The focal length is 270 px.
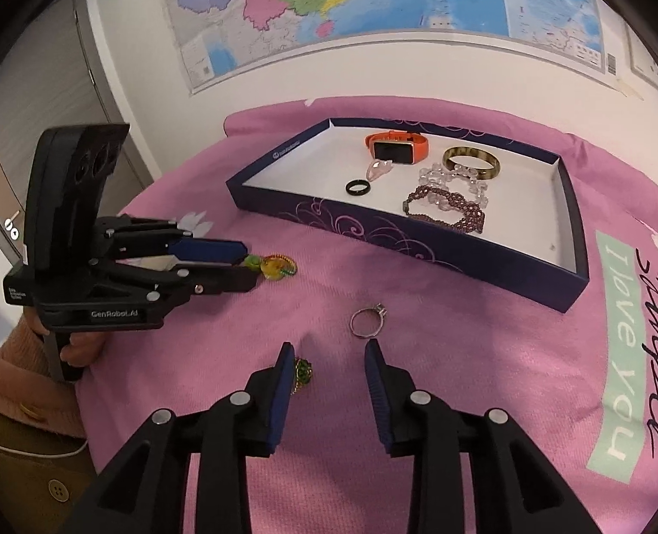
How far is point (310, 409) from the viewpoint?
11.2 centimetres

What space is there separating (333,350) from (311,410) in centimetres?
3.4

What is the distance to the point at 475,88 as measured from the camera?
0.253 metres

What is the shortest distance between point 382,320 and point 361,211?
0.069 metres

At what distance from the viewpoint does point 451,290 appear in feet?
0.464

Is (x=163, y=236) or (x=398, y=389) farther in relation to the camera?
(x=163, y=236)

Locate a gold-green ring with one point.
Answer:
(302, 373)

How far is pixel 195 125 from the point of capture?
2.266 feet

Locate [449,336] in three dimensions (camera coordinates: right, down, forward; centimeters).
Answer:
(6.2, 3.5, 12.3)

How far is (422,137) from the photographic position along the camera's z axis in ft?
0.838

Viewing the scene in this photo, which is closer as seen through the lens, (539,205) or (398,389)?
(398,389)

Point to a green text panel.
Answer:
(619,352)

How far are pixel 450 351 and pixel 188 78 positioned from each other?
0.876m

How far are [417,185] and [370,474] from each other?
217 mm

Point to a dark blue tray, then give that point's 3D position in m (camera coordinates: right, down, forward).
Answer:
(435,249), at (0.063, -0.011, 0.148)

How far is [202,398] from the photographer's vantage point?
0.405ft

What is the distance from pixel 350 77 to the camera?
0.351 metres

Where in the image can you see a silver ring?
[368,320]

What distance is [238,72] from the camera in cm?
45.3

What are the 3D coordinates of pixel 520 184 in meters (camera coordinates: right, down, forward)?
(0.184, -0.083, 0.197)

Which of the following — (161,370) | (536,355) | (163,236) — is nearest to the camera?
(536,355)
